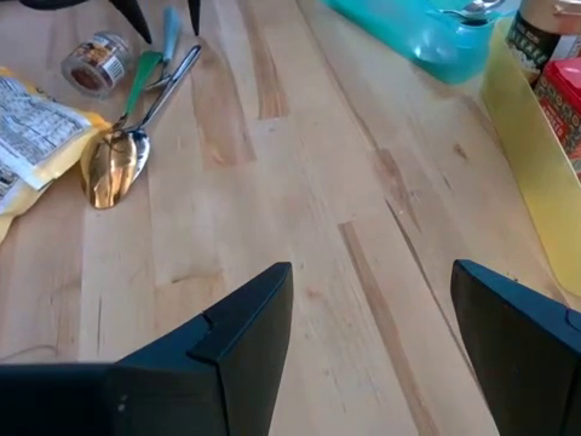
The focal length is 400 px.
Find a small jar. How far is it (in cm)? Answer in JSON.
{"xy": [97, 66], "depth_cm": 34.4}
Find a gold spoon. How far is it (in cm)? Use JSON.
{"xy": [113, 159], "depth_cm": 30.7}
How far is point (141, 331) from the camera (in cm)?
24.5
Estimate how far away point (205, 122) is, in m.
0.356
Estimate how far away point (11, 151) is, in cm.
27.4
